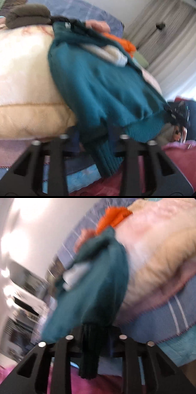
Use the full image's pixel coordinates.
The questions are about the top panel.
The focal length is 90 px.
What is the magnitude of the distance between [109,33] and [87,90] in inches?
53.54

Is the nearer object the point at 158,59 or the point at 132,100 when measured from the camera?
the point at 132,100

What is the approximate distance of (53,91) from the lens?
0.449ft

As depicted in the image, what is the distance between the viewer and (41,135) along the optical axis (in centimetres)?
9.3

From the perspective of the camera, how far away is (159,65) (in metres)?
1.117

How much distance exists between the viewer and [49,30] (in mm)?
275

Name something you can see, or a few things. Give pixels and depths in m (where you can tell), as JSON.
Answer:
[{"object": "orange garment", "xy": [120, 40], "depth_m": 0.577}, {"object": "folded brown garment", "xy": [29, 15]}, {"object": "cream quilt", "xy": [10, 75]}, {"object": "teal knitted sweater", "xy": [101, 84]}, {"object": "hem", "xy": [105, 156]}]

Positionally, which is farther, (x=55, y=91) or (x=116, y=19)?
(x=116, y=19)

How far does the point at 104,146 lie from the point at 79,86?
87 millimetres

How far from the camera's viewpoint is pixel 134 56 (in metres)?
1.212

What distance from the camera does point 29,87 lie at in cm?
11.4

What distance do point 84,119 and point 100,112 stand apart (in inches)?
0.92

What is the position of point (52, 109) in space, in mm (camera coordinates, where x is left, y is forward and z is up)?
(64, 119, -16)

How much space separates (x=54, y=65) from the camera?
0.147 m

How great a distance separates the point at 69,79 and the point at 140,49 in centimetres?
162.2

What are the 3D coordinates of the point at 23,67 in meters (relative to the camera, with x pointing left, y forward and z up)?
(0.140, 0.124, 0.057)

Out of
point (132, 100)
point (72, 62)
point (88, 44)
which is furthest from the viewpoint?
point (88, 44)

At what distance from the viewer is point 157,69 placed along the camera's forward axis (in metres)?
1.158
